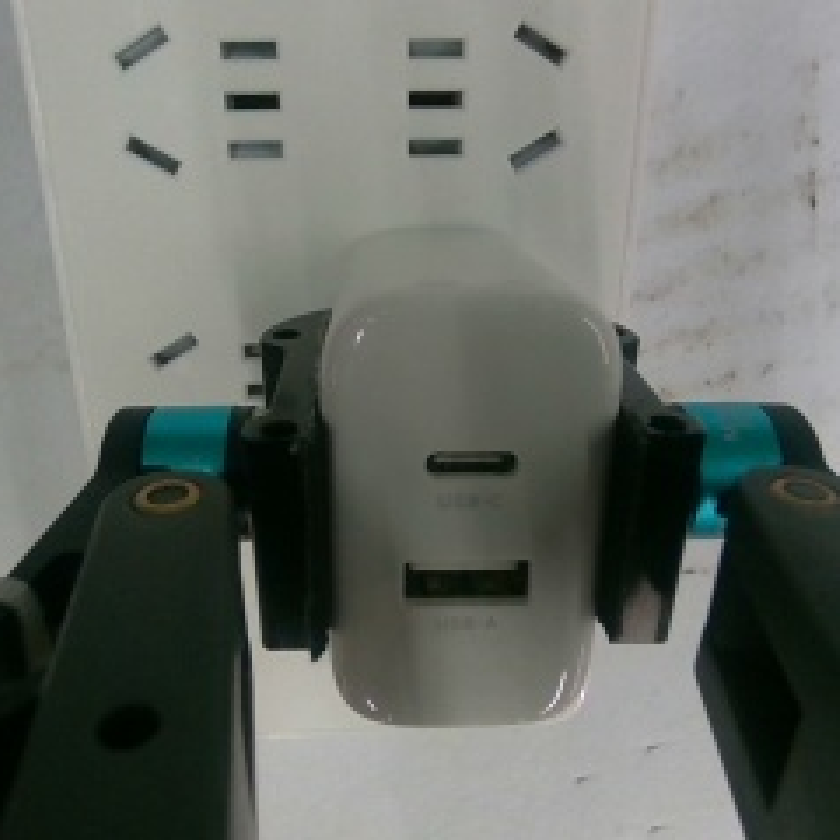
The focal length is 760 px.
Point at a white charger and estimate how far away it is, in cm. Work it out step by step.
Location: (470, 365)
Opposite edges: (334, 476), (607, 476)
Apparent span = 607 - 334 = 273 px
True span: about 2.7 cm
Distance from the camera = focal length * true span / apparent span = 760 * 2.7 / 273 = 7.5 cm
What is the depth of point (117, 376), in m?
0.117
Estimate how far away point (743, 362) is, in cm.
15.3
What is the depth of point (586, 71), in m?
0.104
